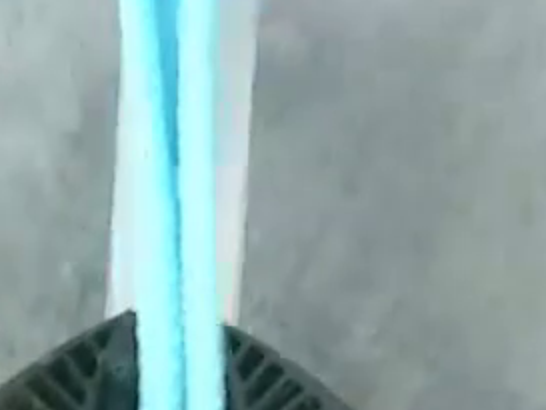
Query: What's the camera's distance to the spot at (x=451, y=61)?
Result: 36.5 cm
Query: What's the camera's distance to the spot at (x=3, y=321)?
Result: 29.5 cm
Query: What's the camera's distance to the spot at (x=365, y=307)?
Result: 32.1 cm
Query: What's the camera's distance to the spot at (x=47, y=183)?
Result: 31.3 cm
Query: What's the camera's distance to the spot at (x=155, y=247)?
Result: 12.7 cm
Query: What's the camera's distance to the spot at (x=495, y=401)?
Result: 31.9 cm
